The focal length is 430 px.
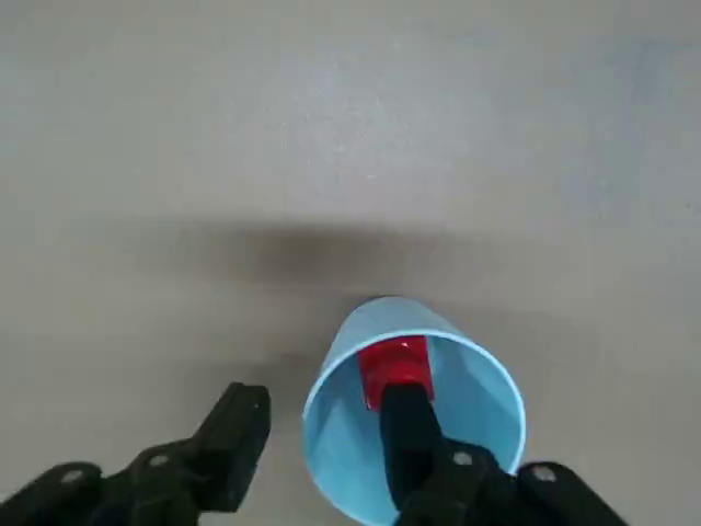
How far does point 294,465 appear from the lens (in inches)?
9.24

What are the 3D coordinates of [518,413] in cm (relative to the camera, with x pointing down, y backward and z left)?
(5.0, -14.4, -5.6)

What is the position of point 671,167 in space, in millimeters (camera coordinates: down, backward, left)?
(-50, -210, -159)

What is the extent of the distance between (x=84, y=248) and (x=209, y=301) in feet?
0.217

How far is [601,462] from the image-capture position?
24.0 centimetres

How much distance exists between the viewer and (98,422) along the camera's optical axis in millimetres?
226

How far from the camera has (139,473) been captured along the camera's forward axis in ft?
0.305

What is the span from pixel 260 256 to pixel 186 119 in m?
0.073

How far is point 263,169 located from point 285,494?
0.179m

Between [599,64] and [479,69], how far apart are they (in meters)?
0.058

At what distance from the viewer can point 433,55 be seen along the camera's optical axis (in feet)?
0.645

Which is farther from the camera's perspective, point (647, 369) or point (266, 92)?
point (647, 369)

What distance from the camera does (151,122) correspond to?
0.198m

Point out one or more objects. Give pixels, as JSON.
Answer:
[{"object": "red block", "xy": [391, 364]}, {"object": "blue IKEA cup", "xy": [464, 387]}]

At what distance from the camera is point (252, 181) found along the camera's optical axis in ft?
0.672

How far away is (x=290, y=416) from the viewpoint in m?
0.229

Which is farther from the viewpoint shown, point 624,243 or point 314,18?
point 624,243

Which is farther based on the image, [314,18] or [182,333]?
[182,333]
